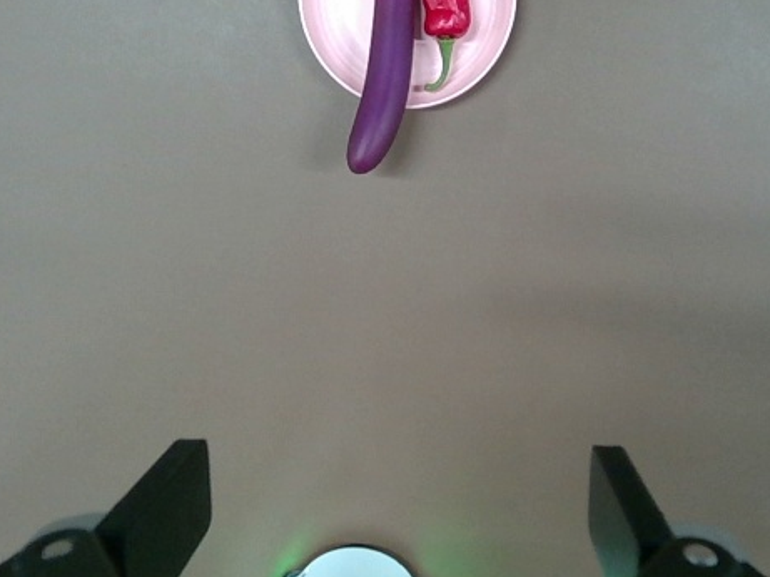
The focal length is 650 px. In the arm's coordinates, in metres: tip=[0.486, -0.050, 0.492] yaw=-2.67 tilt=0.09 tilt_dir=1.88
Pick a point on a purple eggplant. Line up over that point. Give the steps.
Purple eggplant: at (386, 89)
Going straight down, the gripper lands at: (438, 212)
Error right in the picture ≈ -0.042 m
Error up in the picture ≈ 0.118 m
Picture right, in the arm's axes = (cos(yaw), sin(yaw)) = (cos(-2.67), sin(-2.67)) = (-0.891, -0.454)
Picture up, in the arm's axes = (-sin(yaw), cos(yaw)) = (0.454, -0.891)
Move = error right * picture right + error up * picture up = -0.042 * (-0.891, -0.454) + 0.118 * (0.454, -0.891) = (0.091, -0.086) m
Goal = tip + move = (0.486, -0.050) + (0.091, -0.086) = (0.577, -0.136) m
Length of the move = sqrt(0.091^2 + (-0.086)^2) = 0.125 m
Lined up already (within 0.02 m)? 0.125 >= 0.02, so no
